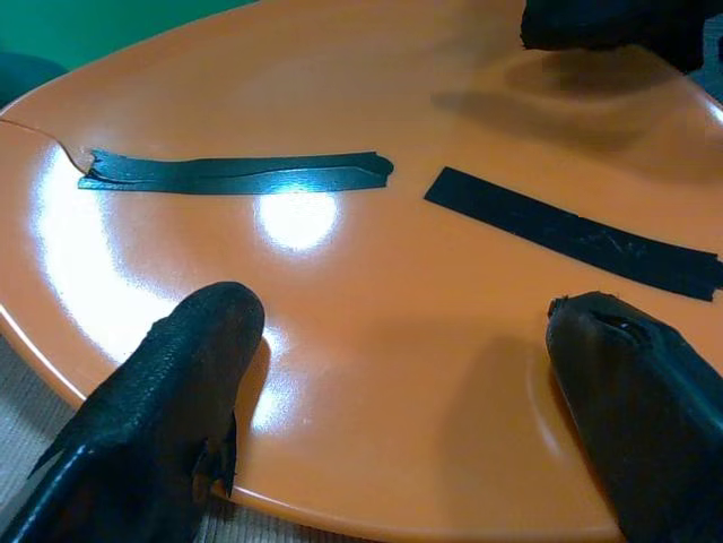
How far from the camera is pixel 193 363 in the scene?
0.069 m

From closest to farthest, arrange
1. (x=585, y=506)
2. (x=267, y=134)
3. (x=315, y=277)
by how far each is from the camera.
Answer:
1. (x=585, y=506)
2. (x=315, y=277)
3. (x=267, y=134)

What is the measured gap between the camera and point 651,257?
12.6 centimetres

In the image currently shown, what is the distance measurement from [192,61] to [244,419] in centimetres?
14.6

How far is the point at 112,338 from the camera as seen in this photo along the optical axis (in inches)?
4.13

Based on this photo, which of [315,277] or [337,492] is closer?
[337,492]

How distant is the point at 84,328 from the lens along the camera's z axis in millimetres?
106

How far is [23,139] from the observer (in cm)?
14.5

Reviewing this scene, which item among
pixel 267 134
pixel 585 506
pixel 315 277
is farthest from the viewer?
pixel 267 134

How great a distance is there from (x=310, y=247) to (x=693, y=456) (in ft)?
0.311

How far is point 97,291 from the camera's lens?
0.375ft

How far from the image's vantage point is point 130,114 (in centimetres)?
16.0

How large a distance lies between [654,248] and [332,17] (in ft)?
0.489

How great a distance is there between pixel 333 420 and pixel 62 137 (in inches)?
5.15

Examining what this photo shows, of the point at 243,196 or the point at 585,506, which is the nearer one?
the point at 585,506

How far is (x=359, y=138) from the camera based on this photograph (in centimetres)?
15.6

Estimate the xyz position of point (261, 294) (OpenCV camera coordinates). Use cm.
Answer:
(-2.7, 0.6, 11.8)

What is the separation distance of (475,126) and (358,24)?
72 mm

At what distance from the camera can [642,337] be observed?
7.3cm

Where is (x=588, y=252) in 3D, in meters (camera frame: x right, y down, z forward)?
(0.061, -0.005, 0.127)

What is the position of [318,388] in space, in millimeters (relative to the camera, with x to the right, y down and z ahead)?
(-10, 26, 101)

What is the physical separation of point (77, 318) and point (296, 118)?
9.5 cm

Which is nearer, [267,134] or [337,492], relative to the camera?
[337,492]
